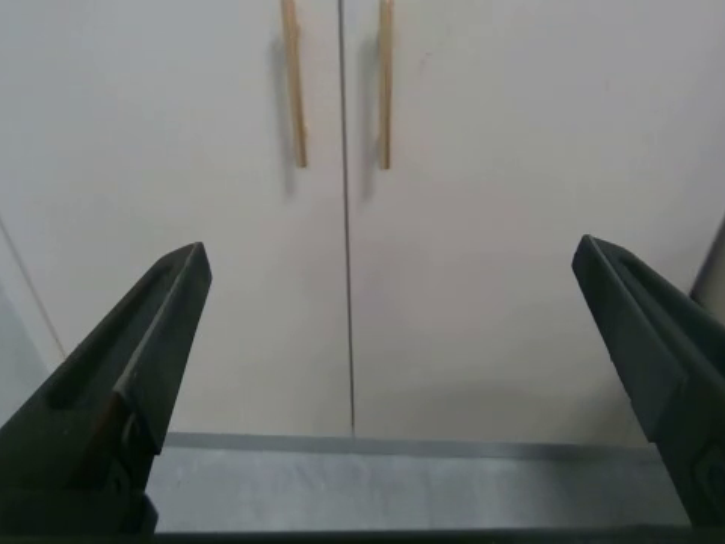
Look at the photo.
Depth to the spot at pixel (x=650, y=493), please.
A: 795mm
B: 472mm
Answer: A
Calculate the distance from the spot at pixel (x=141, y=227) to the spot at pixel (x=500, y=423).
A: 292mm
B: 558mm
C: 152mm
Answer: B
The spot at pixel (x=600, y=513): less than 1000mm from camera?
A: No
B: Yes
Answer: B
